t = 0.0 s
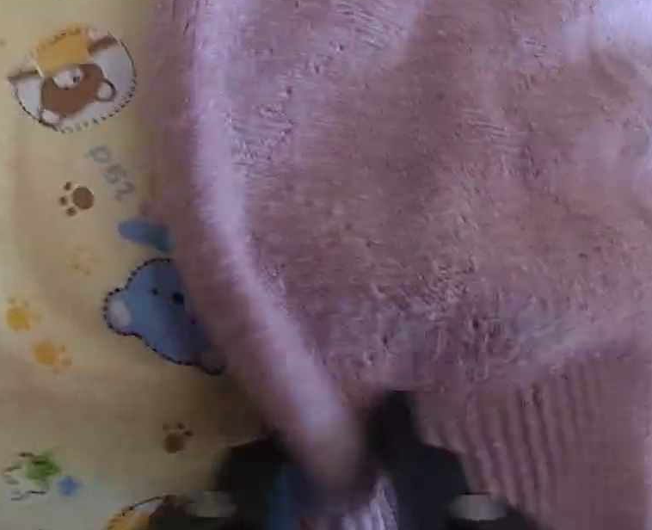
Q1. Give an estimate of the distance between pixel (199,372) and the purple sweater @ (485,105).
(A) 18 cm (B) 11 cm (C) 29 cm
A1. B

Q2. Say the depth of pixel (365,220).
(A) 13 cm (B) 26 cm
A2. A

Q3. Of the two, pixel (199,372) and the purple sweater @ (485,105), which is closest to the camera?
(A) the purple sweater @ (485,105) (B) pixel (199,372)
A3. B

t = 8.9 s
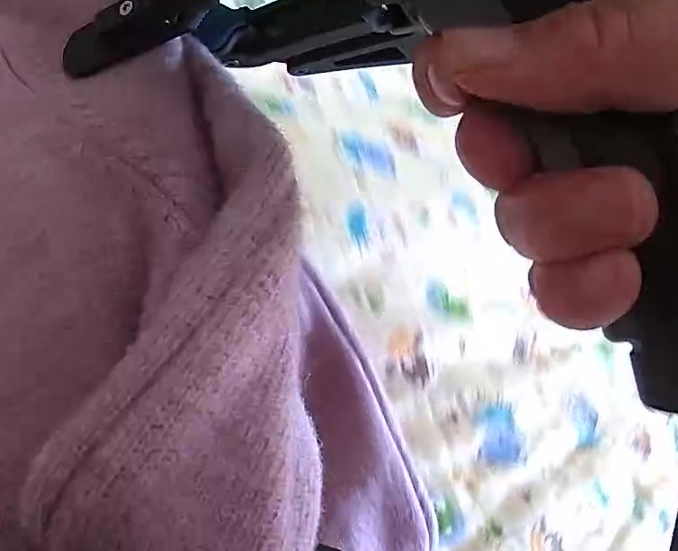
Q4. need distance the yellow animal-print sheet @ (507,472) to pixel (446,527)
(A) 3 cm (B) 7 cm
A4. B

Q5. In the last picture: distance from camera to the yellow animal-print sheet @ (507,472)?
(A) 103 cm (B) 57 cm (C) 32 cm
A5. C

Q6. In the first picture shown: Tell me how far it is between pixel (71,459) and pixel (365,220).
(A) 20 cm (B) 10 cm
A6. B

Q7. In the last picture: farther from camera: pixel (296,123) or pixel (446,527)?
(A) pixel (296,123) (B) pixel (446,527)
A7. A

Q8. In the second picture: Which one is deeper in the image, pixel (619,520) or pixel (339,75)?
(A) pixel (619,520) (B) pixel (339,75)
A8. B

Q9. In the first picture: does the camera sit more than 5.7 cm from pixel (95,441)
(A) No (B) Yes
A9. B

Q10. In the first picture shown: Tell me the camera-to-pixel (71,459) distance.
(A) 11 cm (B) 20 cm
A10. A

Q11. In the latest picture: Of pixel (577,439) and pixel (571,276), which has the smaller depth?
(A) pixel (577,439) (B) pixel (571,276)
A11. B

